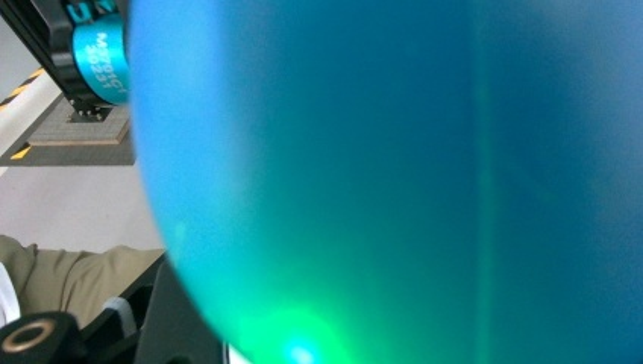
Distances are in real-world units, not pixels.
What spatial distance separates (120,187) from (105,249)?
249 mm

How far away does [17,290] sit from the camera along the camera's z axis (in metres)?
0.386

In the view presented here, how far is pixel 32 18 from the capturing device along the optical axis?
3.540ft

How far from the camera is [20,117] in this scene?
1420mm

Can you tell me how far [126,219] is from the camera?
1061 mm

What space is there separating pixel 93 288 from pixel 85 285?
1.1 cm

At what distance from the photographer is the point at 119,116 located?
138.4cm

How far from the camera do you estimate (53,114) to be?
1.416 m

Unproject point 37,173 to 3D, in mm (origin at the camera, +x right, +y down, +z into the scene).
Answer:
(-1049, -29, 1208)

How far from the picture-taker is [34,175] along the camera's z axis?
1.205m

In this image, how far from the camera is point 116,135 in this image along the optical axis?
4.263ft

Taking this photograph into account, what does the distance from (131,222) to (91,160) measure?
38.7 centimetres

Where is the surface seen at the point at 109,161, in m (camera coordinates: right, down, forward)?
(-0.795, -0.075, 1.233)

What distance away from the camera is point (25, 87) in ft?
5.169

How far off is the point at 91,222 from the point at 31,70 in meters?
1.203

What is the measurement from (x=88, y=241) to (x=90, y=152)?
43.7 cm

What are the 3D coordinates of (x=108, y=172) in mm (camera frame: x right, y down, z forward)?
(-778, -34, 1199)
